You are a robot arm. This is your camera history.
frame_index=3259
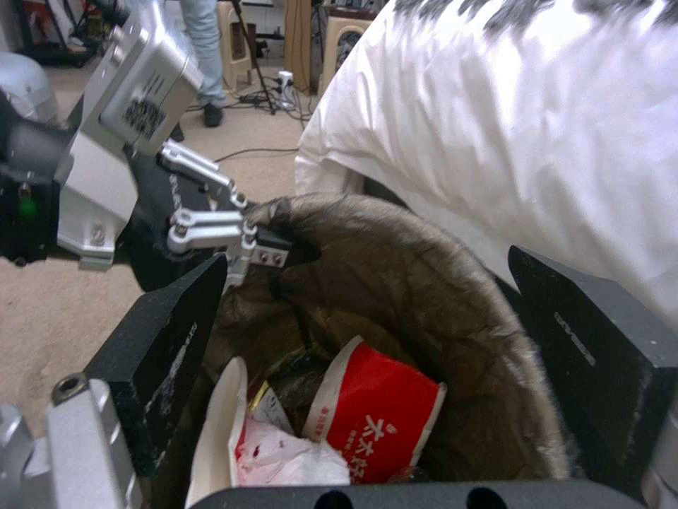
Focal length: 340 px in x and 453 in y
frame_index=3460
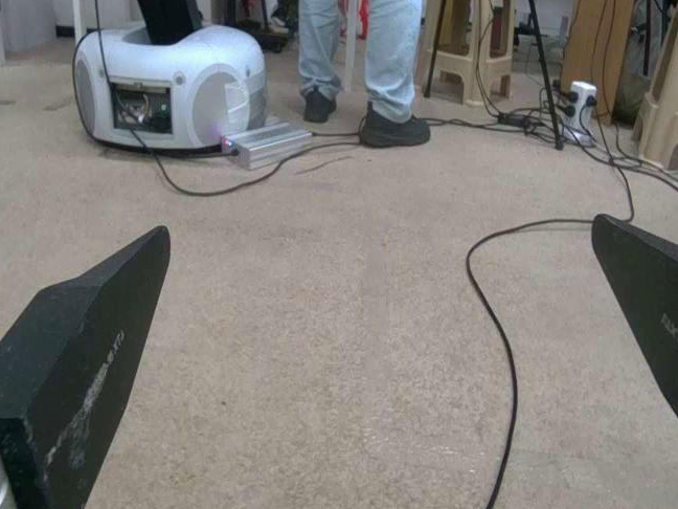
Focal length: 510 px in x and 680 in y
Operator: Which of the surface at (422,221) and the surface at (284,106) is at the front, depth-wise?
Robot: surface at (422,221)
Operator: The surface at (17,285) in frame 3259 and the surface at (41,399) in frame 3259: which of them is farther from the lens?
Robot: surface at (17,285) in frame 3259
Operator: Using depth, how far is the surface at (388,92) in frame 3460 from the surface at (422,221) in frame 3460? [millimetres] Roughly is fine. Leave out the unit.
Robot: 514
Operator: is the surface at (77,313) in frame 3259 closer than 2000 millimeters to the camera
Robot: yes
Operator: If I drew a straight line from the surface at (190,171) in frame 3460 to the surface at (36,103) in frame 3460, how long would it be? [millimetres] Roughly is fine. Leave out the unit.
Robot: 845
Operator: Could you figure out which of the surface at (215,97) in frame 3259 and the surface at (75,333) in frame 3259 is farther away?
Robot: surface at (215,97) in frame 3259
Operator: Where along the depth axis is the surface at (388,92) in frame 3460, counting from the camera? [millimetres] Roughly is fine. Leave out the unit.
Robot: 1622
